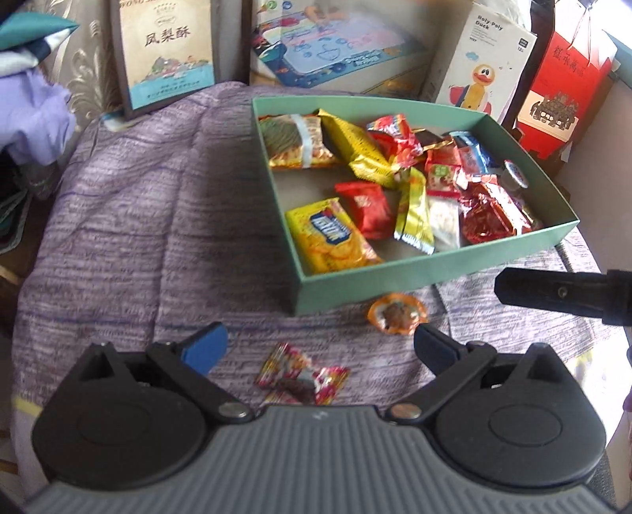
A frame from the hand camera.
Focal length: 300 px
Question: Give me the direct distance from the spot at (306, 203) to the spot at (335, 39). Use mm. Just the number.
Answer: 307

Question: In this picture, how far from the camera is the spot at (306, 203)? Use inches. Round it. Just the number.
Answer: 11

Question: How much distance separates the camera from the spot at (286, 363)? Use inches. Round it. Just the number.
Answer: 7

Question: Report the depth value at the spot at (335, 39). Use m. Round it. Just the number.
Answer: 0.38

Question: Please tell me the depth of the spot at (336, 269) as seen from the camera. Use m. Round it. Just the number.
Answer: 0.22

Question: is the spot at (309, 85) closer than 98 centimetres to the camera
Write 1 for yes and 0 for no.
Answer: 1

